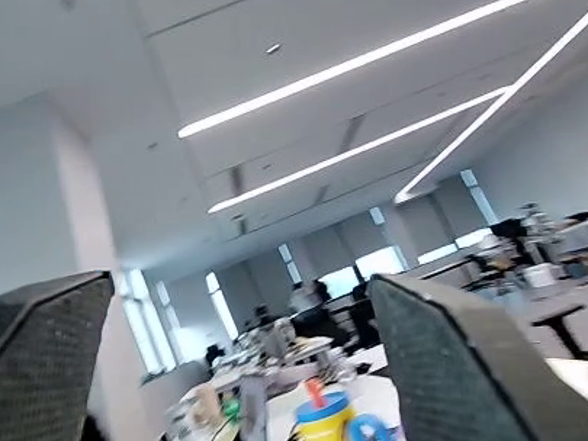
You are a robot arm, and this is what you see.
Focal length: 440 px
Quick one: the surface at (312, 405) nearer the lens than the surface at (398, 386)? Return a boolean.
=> false
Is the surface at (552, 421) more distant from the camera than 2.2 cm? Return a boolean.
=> true
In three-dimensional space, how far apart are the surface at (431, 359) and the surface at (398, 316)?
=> around 1.2 cm
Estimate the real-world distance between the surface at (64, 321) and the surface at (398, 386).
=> around 6.3 cm
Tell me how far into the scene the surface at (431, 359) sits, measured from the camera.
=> around 7.3 cm
